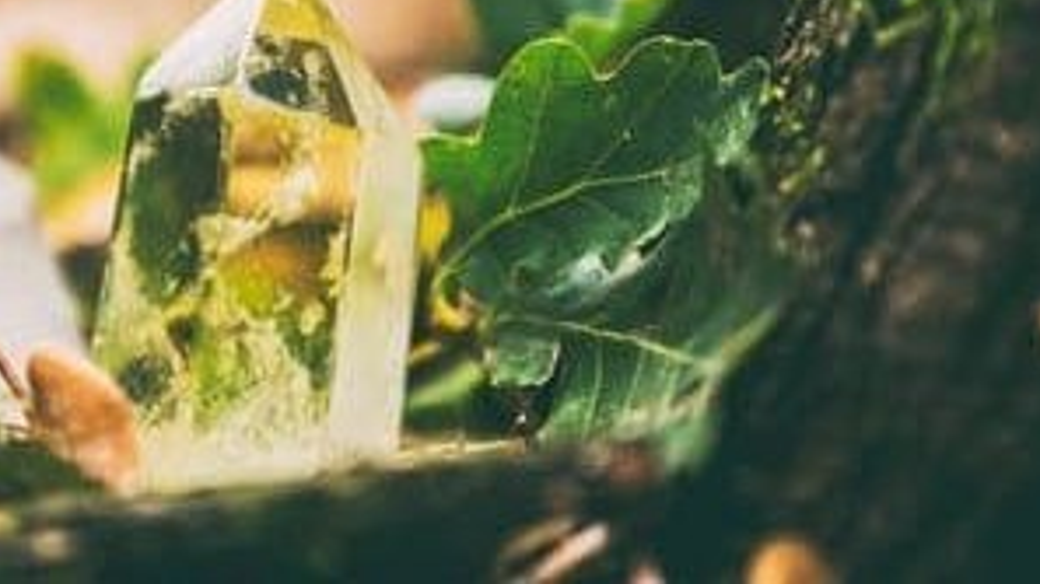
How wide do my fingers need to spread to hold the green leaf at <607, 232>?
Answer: ~45mm
